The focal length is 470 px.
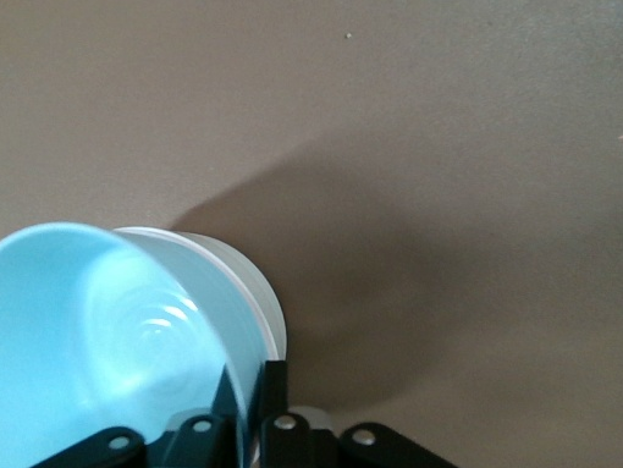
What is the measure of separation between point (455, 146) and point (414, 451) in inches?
4.84

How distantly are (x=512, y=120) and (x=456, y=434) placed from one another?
5.24 inches

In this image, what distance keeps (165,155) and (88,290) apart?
77 millimetres

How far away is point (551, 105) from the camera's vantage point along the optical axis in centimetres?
18.0

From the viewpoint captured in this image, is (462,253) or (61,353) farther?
(462,253)

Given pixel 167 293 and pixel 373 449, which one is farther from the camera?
pixel 167 293

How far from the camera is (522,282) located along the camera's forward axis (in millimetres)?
193

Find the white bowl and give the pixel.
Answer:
(249, 288)

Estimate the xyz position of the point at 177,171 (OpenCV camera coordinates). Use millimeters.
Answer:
(-64, -30, 221)

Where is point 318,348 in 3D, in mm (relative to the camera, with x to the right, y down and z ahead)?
(3, 51, 215)

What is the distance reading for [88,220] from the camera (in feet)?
0.766

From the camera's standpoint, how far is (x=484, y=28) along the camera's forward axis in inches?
7.14

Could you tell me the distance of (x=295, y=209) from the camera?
0.691ft

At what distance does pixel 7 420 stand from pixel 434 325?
0.534ft

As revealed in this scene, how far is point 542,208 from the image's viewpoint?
0.187 metres

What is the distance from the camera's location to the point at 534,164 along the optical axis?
0.185m

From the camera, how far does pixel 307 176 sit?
0.680 ft

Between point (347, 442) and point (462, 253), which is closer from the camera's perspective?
point (347, 442)
